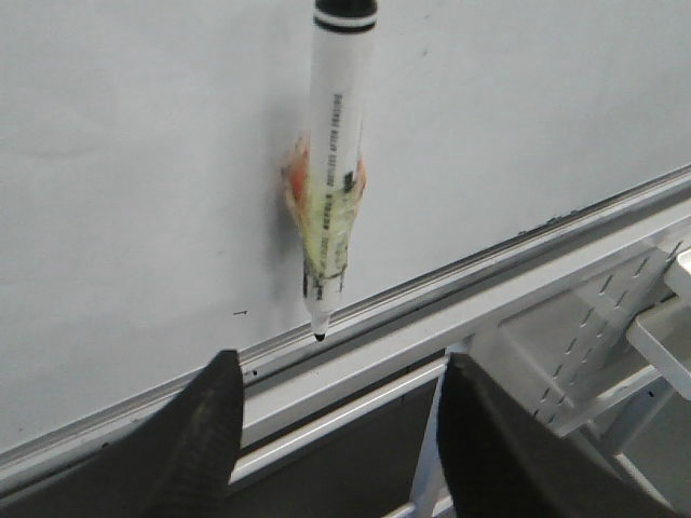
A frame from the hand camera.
the point at (356,62) depth (from camera)	0.133 m
depth of the point at (610,480)	0.071 m
Euclidean the point at (610,480)–the point at (341,64)	0.104 m
the point at (342,131) distance from lens	0.146 m
the point at (280,287) distance from lens	0.215 m
the point at (247,420) observed depth	0.264 m
the point at (627,501) distance from lens	0.066 m
the point at (341,64) distance from lens	0.133 m
